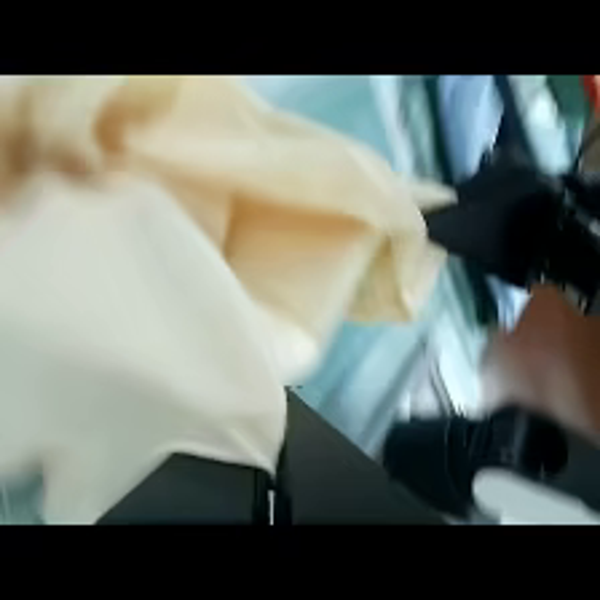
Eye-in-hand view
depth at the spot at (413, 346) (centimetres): 77
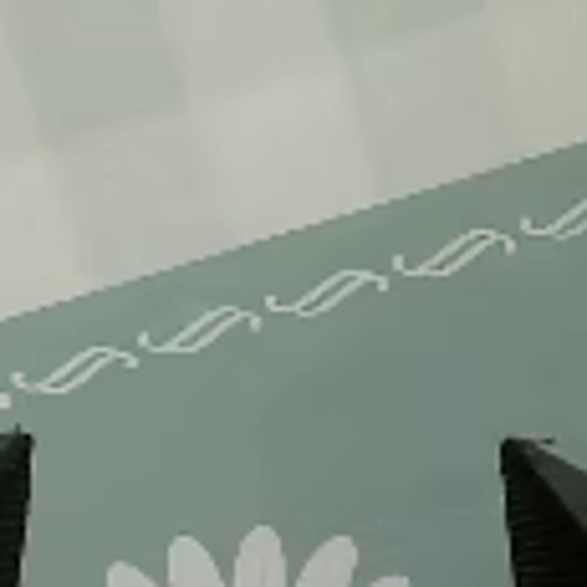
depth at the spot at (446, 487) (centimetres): 33
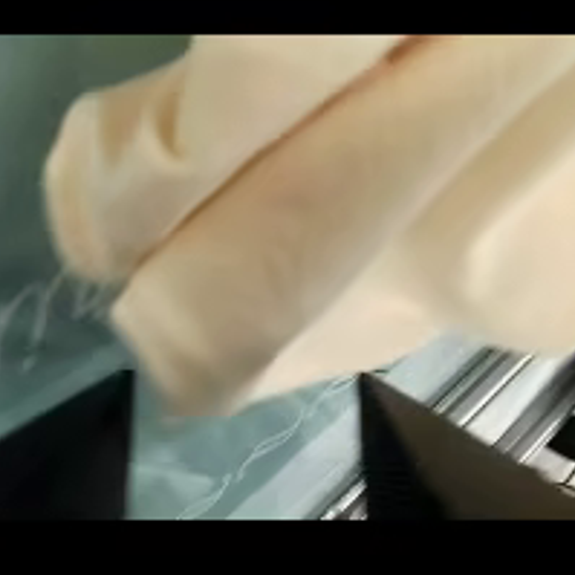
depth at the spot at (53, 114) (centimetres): 14
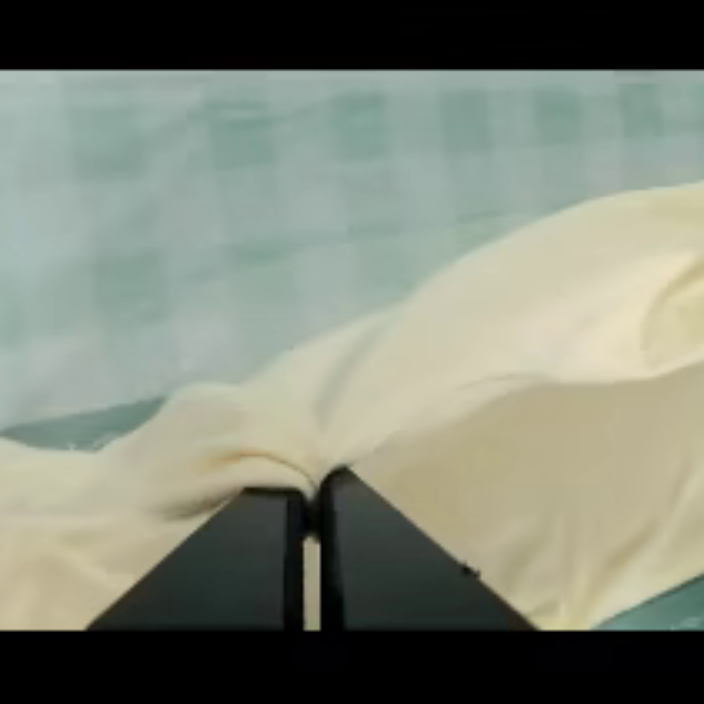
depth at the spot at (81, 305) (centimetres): 42
